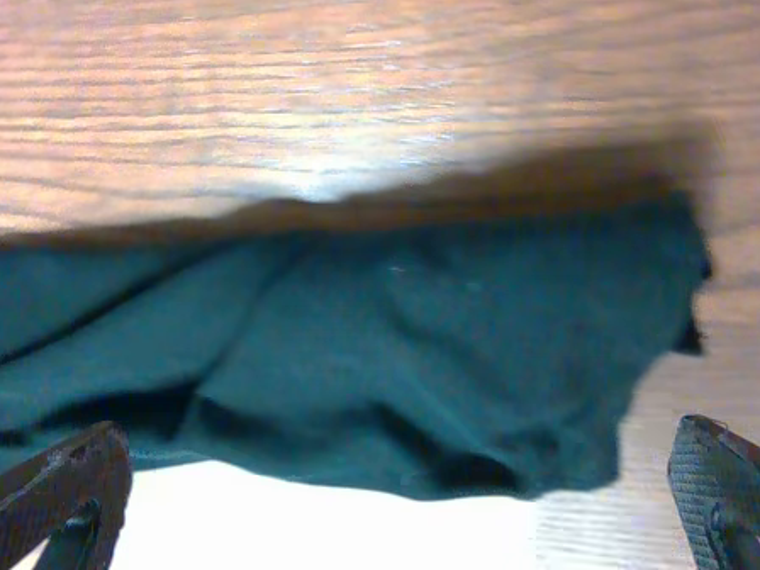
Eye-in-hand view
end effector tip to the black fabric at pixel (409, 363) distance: 12.0 cm
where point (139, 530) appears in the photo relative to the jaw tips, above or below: below
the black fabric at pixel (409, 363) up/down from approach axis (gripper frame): down 5.4 cm
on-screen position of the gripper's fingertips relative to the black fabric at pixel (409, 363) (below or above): below
